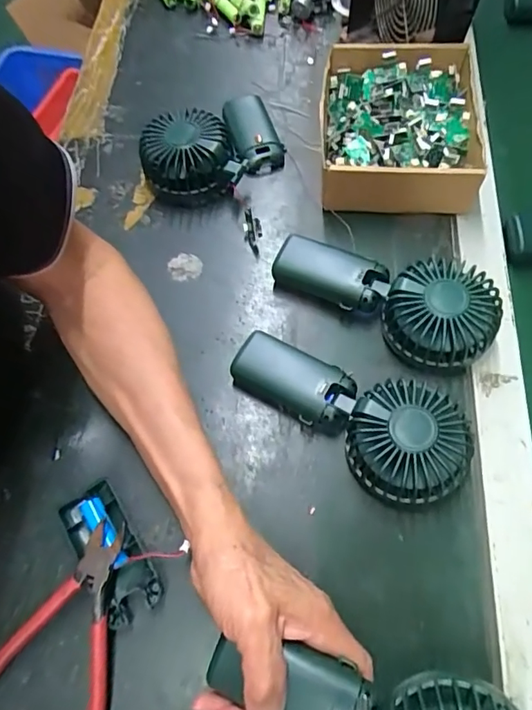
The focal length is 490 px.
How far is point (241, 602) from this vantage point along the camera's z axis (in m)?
0.268

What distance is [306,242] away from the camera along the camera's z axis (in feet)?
1.388

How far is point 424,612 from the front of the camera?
1.076 feet

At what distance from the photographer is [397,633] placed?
323 millimetres

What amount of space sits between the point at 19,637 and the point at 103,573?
6.7 centimetres

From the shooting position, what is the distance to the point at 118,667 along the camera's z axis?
1.074 ft

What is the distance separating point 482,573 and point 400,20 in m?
0.530

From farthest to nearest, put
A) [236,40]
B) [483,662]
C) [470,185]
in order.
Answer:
[236,40] → [470,185] → [483,662]

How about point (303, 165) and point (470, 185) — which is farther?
point (303, 165)

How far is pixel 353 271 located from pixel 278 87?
26.6 cm

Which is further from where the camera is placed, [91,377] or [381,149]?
[381,149]

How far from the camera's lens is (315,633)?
0.917 ft

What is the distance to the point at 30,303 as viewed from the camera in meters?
0.435

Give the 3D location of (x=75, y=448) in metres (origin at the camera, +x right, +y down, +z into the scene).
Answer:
(-0.149, 0.073, 0.384)

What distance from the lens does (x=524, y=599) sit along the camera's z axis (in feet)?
1.084

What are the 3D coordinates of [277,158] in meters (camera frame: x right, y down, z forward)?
(0.012, -0.196, 0.491)

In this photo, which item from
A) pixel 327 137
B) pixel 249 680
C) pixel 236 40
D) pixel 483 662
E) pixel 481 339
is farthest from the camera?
pixel 236 40

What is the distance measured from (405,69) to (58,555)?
524 millimetres

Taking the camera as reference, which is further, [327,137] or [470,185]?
[327,137]

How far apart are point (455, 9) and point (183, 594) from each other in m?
0.576

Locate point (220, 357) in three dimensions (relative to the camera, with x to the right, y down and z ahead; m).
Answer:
(-0.038, 0.002, 0.414)

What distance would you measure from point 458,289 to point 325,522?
20.1 cm

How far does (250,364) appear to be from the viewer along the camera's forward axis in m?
0.383
